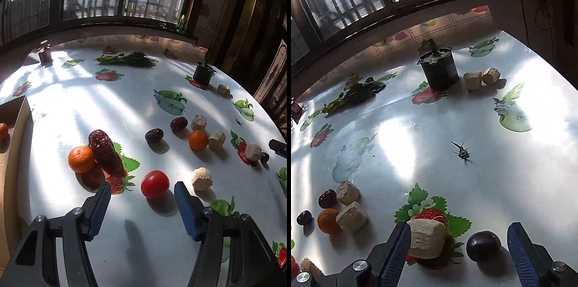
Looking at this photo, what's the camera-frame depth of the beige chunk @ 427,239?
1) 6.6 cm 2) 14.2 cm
2
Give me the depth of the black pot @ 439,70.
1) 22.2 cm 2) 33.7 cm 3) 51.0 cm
2
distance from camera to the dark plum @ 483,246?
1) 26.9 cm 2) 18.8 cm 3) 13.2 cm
3
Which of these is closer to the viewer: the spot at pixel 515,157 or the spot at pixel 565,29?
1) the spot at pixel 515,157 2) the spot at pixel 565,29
1
